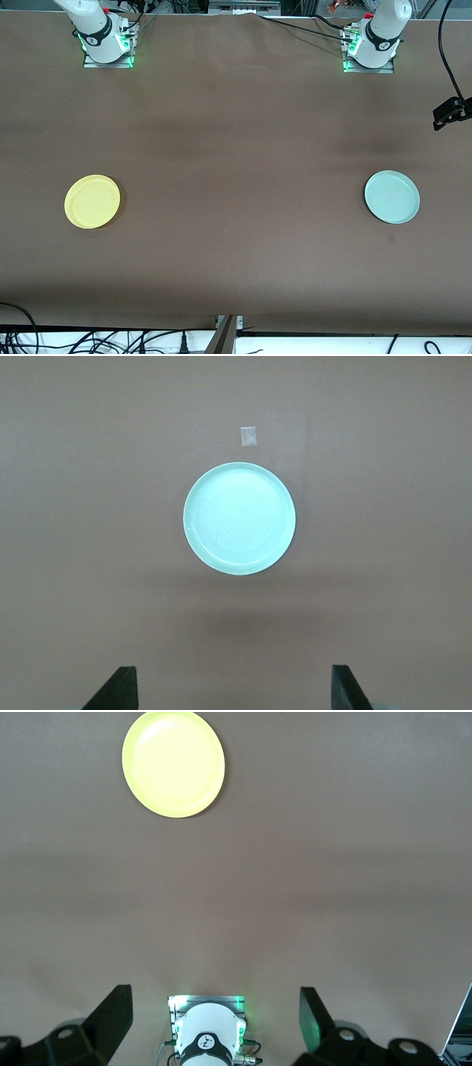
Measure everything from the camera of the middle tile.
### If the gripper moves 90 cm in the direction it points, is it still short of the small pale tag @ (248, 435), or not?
No

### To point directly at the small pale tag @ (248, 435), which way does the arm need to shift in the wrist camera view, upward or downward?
up

